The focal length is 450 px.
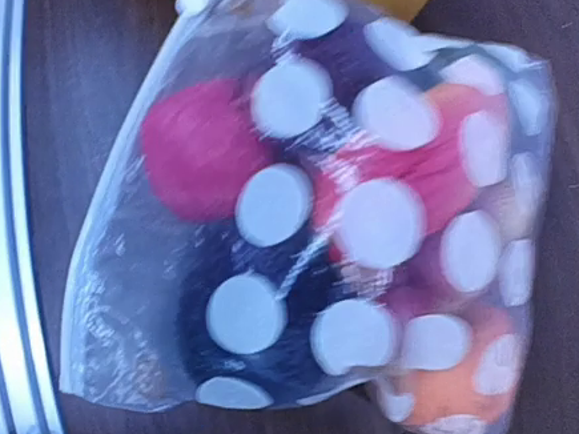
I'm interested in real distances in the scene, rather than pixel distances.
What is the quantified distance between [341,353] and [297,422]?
0.14 metres

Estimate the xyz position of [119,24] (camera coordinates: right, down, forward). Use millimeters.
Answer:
(-129, -151, 312)

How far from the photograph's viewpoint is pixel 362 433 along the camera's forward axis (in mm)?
270

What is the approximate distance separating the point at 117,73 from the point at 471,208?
0.26m

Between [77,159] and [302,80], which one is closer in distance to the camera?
[302,80]

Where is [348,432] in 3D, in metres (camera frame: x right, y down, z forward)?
(0.040, 0.139, 0.270)

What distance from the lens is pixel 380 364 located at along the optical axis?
0.15 m

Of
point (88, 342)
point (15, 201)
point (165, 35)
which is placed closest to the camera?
point (88, 342)

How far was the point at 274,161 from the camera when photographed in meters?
0.17

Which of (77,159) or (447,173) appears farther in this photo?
(77,159)

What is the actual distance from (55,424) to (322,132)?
265mm

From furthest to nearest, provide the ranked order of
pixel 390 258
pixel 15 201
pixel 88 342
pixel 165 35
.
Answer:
pixel 165 35 > pixel 15 201 > pixel 88 342 > pixel 390 258

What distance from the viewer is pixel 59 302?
0.905ft

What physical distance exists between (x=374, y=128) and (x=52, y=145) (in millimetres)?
243

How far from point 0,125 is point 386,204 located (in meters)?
0.30

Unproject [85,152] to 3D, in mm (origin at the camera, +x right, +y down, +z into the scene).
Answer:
(-143, -47, 294)

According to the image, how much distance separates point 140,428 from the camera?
265mm

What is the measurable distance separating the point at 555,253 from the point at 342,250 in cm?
22.4

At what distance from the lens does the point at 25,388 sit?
265 millimetres

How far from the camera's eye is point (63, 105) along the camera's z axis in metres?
0.30

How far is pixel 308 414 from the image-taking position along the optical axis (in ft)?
0.89

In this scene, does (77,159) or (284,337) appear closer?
(284,337)

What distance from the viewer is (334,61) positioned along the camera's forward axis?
0.17 m
